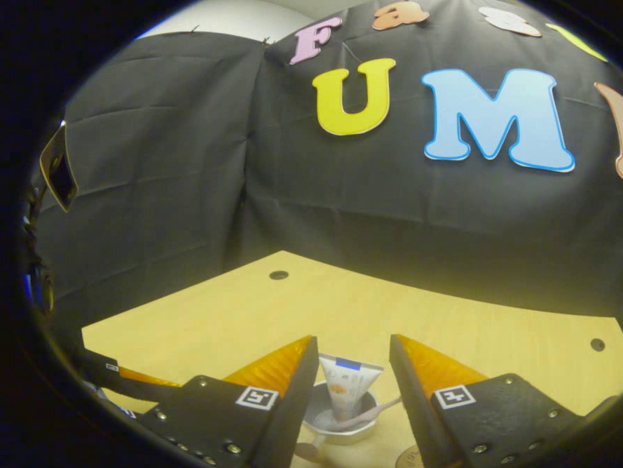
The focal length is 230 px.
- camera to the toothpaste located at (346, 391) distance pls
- 12.1 centimeters.
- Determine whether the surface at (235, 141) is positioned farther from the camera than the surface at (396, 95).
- Yes.
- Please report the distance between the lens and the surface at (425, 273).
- 51.9 centimeters.
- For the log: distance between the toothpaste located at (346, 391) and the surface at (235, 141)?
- 99.9 centimeters.
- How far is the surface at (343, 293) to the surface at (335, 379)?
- 39.5 centimeters.
